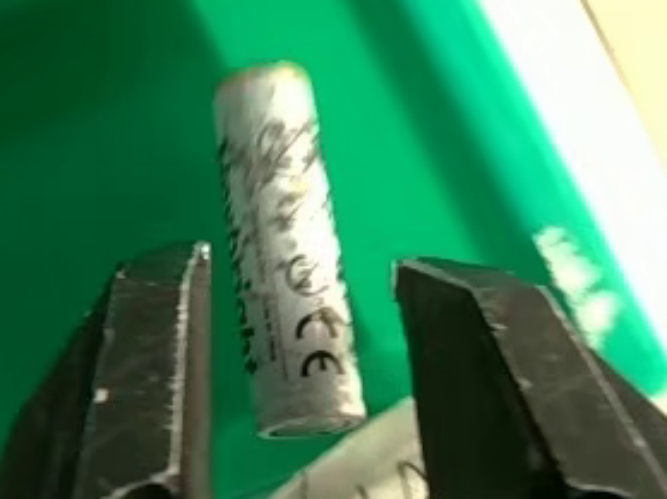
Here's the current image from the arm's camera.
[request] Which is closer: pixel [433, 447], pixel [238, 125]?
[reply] Pixel [433, 447]
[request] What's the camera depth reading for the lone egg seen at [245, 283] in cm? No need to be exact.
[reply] Not in frame
